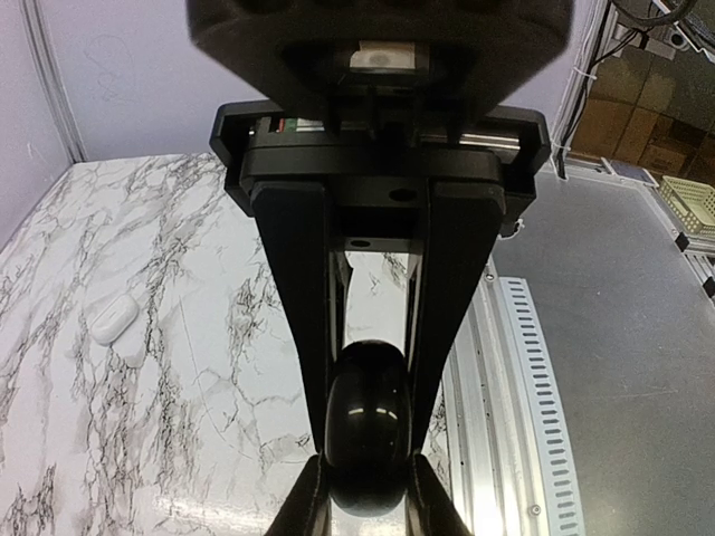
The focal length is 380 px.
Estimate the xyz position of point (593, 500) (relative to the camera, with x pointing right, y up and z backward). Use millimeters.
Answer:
(218, -214, -269)

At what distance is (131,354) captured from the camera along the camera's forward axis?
1.146 ft

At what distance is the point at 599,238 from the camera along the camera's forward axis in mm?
519

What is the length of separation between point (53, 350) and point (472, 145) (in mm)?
485

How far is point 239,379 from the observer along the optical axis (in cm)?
34.4

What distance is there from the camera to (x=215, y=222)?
0.493 meters

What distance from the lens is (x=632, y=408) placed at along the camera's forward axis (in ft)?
1.088

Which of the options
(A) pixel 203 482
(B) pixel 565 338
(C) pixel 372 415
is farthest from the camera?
(B) pixel 565 338

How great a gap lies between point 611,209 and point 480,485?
54.9 cm

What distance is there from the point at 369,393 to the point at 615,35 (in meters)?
0.707

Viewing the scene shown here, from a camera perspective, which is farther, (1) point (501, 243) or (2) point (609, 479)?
(1) point (501, 243)

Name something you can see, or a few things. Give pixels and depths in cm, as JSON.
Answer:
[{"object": "slotted metal rail", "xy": [525, 380], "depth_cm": 35.7}, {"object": "white charging case", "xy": [116, 317], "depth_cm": 35.7}, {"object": "black charging case", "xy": [366, 419], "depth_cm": 8.4}]

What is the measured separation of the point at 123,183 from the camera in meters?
0.559

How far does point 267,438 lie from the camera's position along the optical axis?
0.307 meters

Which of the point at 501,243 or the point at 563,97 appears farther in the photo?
the point at 563,97

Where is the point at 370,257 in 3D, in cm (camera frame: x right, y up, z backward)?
(0.7, 2.2, -45.8)

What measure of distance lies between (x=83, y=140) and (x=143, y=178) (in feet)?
0.903

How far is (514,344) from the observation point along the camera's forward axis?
386 mm
